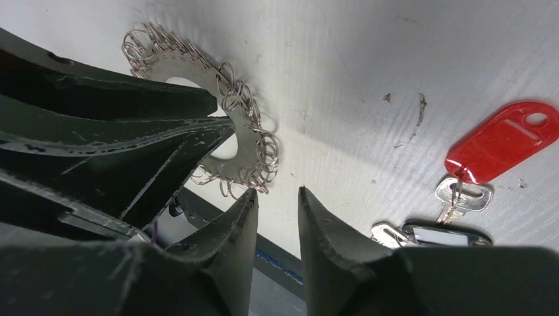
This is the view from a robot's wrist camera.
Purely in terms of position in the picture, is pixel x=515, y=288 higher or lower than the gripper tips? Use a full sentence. In the picture, pixel x=515, y=288 appears lower than the gripper tips.
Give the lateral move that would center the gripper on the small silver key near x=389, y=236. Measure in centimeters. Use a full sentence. Measured sideways from the fingers, the position of the small silver key near x=389, y=236 is 8.2 cm to the right.
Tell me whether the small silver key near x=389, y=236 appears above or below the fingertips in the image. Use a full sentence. In the image, the small silver key near x=389, y=236 is below the fingertips.
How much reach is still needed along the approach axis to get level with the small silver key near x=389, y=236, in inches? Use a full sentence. The approach depth from the fingertips to the small silver key near x=389, y=236 is about 0.3 in.
